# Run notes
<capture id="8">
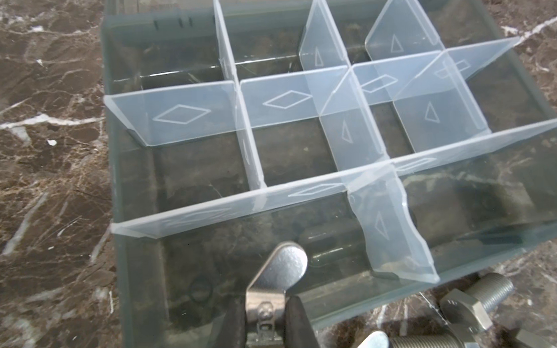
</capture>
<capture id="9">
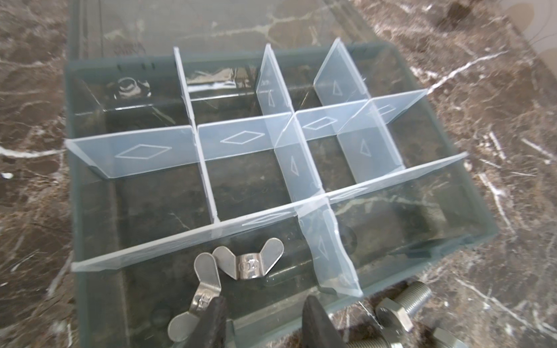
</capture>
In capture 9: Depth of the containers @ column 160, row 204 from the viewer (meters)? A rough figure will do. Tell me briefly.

The containers @ column 160, row 204 sits about 0.17 m away.

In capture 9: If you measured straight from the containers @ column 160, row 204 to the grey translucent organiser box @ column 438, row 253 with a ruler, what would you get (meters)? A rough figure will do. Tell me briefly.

My estimate is 0.21 m.

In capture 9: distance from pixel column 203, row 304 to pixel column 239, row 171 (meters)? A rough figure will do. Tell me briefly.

Approximately 0.10 m.

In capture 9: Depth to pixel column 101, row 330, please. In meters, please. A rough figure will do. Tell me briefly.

Its depth is about 0.11 m.

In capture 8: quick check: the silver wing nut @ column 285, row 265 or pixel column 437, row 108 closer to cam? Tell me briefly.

The silver wing nut @ column 285, row 265 is nearer.

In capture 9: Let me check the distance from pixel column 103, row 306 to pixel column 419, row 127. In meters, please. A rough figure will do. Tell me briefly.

It comes to 0.29 m.

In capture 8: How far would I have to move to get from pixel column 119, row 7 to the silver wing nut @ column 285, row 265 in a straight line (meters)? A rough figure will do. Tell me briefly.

That's roughly 0.26 m.

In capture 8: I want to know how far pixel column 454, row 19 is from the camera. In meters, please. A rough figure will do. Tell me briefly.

Its depth is about 0.22 m.

